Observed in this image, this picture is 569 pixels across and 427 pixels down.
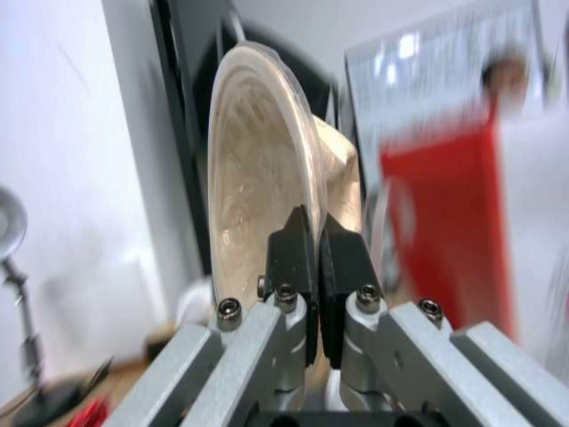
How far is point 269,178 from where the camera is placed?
0.189 m

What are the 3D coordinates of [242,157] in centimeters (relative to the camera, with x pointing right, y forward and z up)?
(-2.9, 19.6, 2.9)

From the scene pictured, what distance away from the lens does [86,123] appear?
782mm

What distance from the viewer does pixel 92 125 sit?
78.2cm

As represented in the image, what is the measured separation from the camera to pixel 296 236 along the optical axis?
0.112 m

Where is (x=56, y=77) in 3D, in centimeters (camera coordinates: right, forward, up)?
(-61.8, 77.5, 27.9)

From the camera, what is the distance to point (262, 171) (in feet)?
0.628

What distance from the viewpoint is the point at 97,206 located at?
798 millimetres

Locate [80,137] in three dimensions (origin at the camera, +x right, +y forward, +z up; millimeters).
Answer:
(-558, 783, 158)

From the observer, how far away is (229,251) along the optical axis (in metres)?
0.208

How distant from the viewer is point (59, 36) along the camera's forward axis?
30.30 inches

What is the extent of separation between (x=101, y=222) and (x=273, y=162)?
797 millimetres

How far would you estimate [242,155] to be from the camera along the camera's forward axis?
0.642ft
